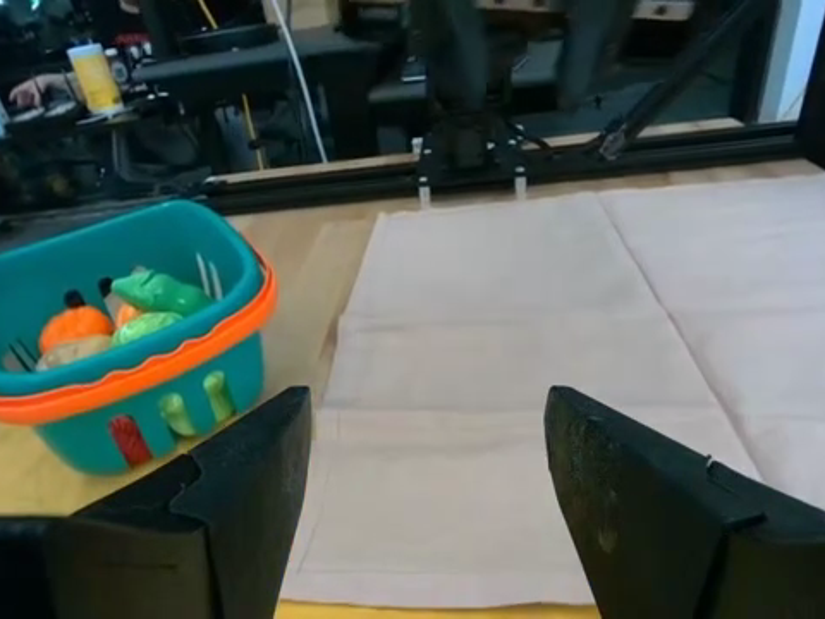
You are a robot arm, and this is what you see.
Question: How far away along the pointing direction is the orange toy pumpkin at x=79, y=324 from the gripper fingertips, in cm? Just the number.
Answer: 29.0

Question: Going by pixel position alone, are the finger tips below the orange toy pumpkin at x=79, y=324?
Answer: yes

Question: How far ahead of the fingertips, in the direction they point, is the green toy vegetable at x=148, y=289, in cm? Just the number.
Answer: 26.0

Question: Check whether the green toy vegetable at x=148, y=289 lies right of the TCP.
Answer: no

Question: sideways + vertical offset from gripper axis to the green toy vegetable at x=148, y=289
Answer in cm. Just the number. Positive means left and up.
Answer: (+16.8, -5.6)

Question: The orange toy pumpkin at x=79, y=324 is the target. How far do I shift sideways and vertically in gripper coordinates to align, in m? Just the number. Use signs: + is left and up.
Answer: (+0.237, -0.092)

